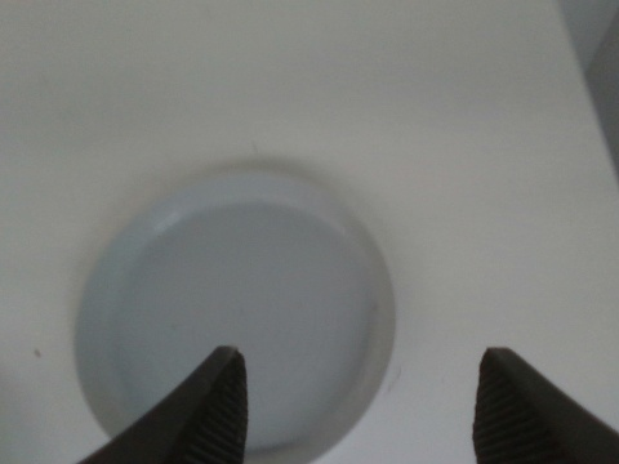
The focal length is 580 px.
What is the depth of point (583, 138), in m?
0.38
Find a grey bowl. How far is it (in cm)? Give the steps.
Pixel: (241, 309)
Edges: (89, 279), (393, 340)
Span in the image = √((393 − 89)² + (340 − 279)²) = 310 px
Real span ≈ 18.6 cm
Distance from the camera = focal length × real span / span in the image = 580 × 18.6 / 310 = 34.8 cm
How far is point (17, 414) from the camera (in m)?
0.35
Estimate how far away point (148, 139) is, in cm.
40.8
